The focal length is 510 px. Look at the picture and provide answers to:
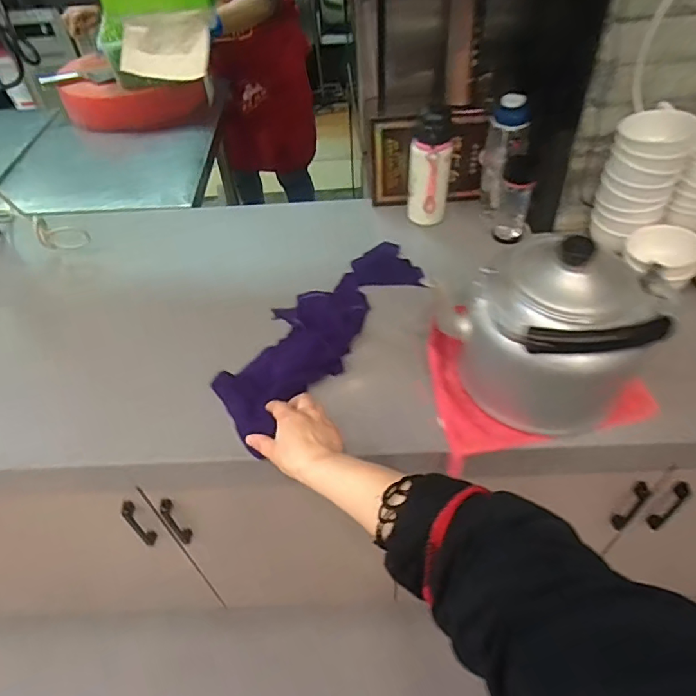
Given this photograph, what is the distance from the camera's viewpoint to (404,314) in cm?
82.7

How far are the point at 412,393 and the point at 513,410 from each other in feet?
0.470

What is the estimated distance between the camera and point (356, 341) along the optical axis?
807 millimetres

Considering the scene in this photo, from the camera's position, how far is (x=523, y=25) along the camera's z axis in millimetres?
906

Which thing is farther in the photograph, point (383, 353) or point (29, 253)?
point (29, 253)

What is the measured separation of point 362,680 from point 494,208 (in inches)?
40.23

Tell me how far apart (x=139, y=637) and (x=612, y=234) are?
4.293 feet

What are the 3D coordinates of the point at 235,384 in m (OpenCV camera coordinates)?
(-0.163, 0.052, 0.742)

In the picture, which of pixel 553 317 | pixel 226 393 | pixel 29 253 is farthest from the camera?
pixel 29 253

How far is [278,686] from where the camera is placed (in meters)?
1.146

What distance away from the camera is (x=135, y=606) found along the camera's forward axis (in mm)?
1196

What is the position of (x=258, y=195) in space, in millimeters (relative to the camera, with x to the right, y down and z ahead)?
(-341, -581, 1952)

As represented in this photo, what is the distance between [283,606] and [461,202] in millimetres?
970

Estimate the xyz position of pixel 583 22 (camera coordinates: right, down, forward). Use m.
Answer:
(0.374, -0.518, 0.817)

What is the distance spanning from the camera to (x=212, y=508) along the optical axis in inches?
47.08

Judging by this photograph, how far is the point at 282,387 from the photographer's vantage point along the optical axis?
0.739m

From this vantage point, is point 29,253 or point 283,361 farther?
point 29,253

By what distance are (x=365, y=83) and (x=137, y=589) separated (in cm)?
120.8

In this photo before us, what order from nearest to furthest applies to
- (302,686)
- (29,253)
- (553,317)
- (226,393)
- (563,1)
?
(553,317) < (226,393) < (563,1) < (29,253) < (302,686)

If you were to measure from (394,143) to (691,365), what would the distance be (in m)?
0.606

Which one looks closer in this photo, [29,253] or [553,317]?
[553,317]

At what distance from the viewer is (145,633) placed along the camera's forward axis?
119.3cm

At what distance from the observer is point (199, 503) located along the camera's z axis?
119.3cm
